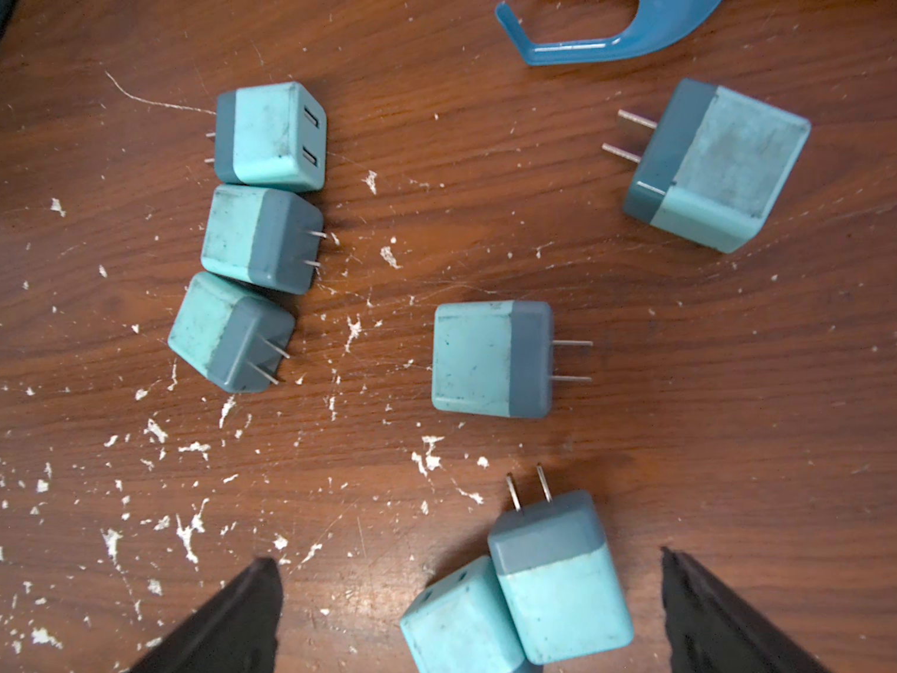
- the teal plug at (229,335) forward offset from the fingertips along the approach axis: 106 mm.
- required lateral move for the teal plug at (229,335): Left.
